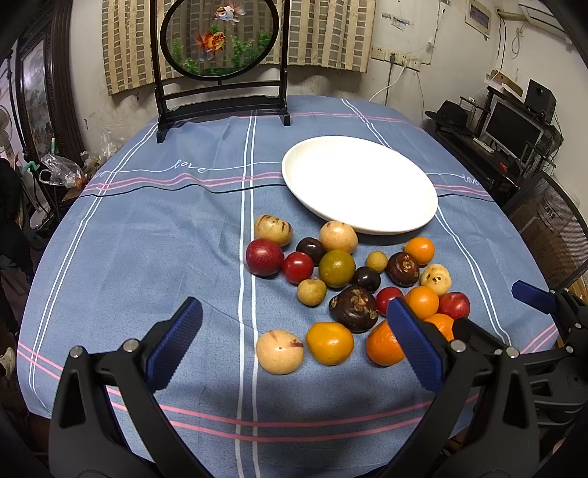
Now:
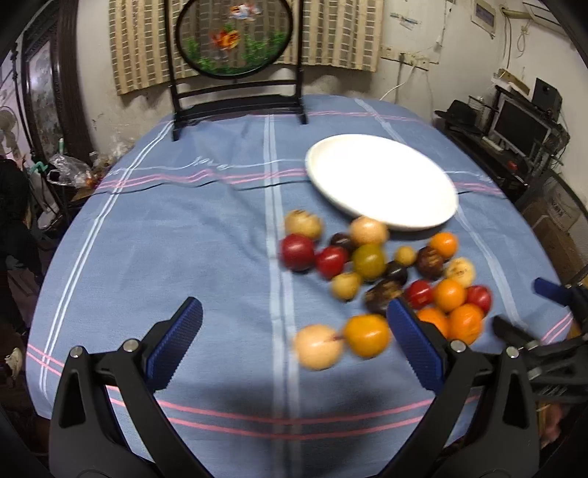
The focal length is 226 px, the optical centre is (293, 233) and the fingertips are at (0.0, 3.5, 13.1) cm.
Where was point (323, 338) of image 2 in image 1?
[284, 343]
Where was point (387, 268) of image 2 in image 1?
[354, 275]
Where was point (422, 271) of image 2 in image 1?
[393, 277]
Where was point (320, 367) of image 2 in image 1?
[281, 372]
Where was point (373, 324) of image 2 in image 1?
[336, 332]
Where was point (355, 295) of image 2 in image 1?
[321, 301]
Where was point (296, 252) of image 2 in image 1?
[262, 257]
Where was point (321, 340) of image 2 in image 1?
[282, 345]
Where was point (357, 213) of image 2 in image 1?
[329, 217]
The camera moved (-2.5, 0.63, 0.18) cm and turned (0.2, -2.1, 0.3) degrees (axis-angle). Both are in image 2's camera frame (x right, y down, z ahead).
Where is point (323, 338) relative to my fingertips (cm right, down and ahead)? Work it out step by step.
In image 1: (284, 343)
Lens distortion: too large to triangulate
Depth by eye ~ 16.5 cm
Right of the camera ~ 2.3 cm
Down from the camera ~ 8.3 cm
Offset = (right, down, depth) - fingertips = (2.3, 8.3, 16.5) - (0.0, 3.5, 13.1) = (2.3, 4.8, 3.4) cm
Between the fingers? no
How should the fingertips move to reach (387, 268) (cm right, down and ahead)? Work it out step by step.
In image 1: (354, 275)
Lens distortion: too large to triangulate
Depth by eye ~ 22.2 cm
Right of the camera ~ 9.9 cm
Down from the camera ~ 3.7 cm
Offset = (right, down, depth) - fingertips = (9.9, 3.7, 22.2) - (0.0, 3.5, 13.1) = (9.9, 0.2, 9.1) cm
Between the fingers? no
